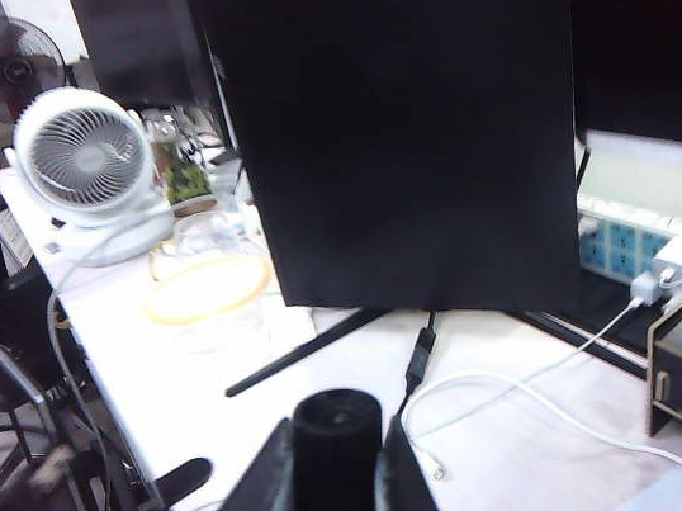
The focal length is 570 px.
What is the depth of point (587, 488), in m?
0.483
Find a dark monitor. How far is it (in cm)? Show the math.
Pixel: (392, 38)
Opposite edges: (231, 110), (570, 100)
Span in pixels = √((570 - 231)² + (110 - 100)²) = 339 px
Real span ≈ 34.5 cm
Distance from the camera = focal length × real span / span in pixels = 570 × 34.5 / 339 = 58.0 cm
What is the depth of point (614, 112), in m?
0.512
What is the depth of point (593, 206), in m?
0.759
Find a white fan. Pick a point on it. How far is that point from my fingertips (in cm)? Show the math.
Where the fingertips would meet: pixel (343, 429), depth ≈ 9.6 cm
White fan: pixel (81, 152), depth ≈ 99.2 cm
Ahead = object depth - fingertip depth = 99.2 - 9.6 = 89.6 cm
Right of the fingertips ≈ -53.2 cm
Down from the fingertips ≈ -12.6 cm
Distance = √(ahead² + right² + down²) = √(89.6² + (-53.2)² + (-12.6)²) = 105.0 cm
